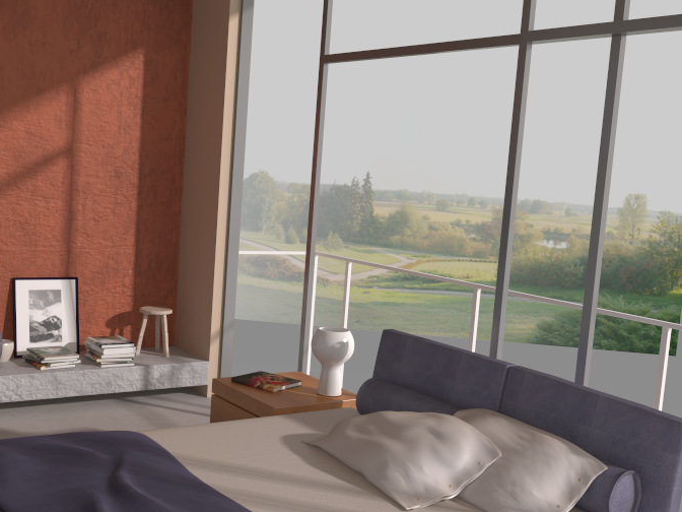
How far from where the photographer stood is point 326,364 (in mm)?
4579

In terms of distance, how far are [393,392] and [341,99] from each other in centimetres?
1960

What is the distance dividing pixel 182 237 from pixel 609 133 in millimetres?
3840

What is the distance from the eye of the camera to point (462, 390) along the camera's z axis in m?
3.94

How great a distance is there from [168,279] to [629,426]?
14.4ft

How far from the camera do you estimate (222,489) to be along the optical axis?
10.3 ft

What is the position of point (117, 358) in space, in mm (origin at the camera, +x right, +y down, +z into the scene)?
(-1542, 703, 6162)

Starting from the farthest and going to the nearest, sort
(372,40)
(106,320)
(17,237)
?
(372,40) → (106,320) → (17,237)

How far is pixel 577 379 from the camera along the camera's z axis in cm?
403

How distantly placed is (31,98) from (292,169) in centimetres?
1724

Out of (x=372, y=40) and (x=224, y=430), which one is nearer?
(x=224, y=430)

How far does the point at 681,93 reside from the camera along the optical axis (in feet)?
74.1

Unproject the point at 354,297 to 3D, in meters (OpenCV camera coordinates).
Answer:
(0.36, 1.08, 23.52)

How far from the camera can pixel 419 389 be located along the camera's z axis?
4150 mm

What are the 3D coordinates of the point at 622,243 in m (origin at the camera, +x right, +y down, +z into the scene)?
(7.16, -0.32, 23.00)

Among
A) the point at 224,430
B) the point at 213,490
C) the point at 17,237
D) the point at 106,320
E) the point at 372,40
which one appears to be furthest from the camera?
the point at 372,40

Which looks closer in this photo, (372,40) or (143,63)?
(143,63)

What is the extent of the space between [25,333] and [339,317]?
1754cm

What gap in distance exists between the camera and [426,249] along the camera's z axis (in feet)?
76.4

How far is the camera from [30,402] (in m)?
6.08

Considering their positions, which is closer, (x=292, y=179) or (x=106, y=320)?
(x=106, y=320)

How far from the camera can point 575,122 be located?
22.8 m

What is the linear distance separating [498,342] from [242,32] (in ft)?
10.4
